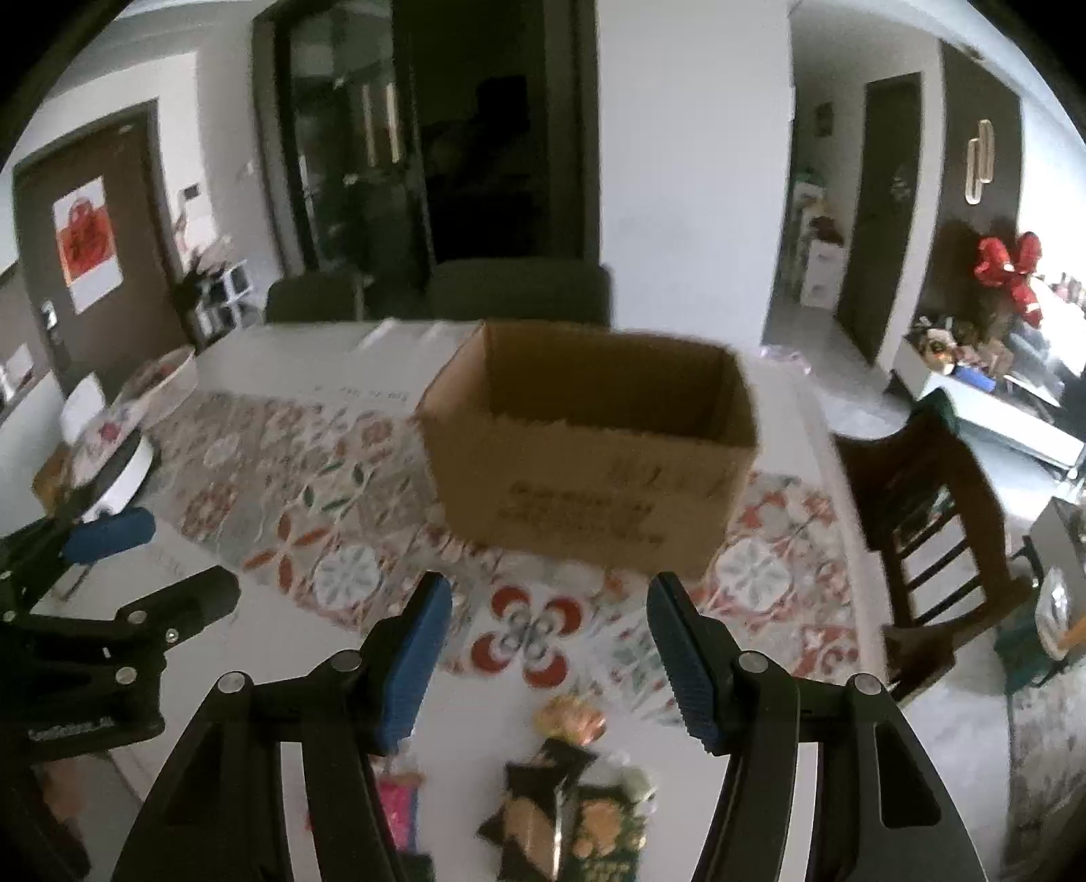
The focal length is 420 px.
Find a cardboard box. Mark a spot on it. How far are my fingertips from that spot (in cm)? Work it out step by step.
Where the fingertips would meet: at (552, 582), depth: about 12.9 cm
Cardboard box: at (594, 445), depth: about 25.5 cm
Ahead = object depth - fingertip depth = 25.5 - 12.9 = 12.6 cm
Right of the fingertips: about 2.6 cm
Down from the fingertips: about -5.0 cm
Total distance = sqrt(ahead^2 + right^2 + down^2) = sqrt(12.6^2 + 2.6^2 + (-5.0)^2) = 13.8 cm
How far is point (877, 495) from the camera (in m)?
0.526
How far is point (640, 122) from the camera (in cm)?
92.3
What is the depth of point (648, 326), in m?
1.406
